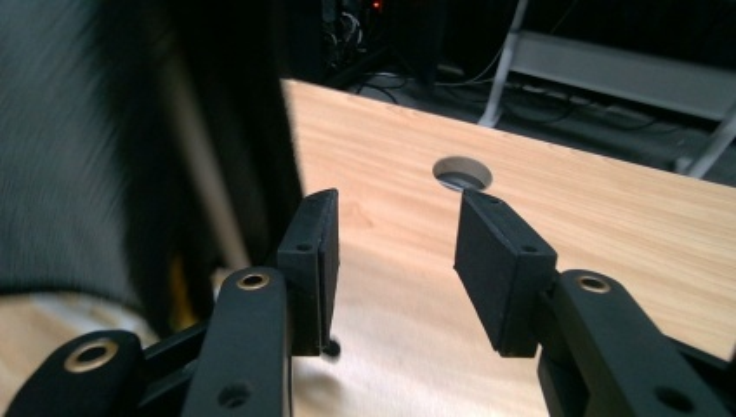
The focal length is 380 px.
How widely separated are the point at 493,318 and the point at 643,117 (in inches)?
79.80

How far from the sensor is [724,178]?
1.403 meters

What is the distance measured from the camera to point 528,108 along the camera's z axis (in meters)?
1.703

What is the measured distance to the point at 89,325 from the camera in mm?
194

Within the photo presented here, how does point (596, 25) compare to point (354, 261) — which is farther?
point (596, 25)

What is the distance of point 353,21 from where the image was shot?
1.694 metres

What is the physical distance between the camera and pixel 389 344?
0.206m

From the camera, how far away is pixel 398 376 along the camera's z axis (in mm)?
193

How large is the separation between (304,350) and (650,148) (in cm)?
184.0

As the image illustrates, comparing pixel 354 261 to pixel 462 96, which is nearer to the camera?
pixel 354 261

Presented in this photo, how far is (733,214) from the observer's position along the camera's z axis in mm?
290

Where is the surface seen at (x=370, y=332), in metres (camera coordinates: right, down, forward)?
(0.002, 0.069, 0.210)

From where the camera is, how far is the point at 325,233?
3.23 inches

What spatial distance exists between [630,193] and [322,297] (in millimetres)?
322

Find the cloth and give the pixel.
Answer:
(78, 148)

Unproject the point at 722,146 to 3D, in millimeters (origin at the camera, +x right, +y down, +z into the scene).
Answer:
(1136, -196, 1198)

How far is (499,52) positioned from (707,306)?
1.650 m

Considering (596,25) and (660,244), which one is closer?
(660,244)
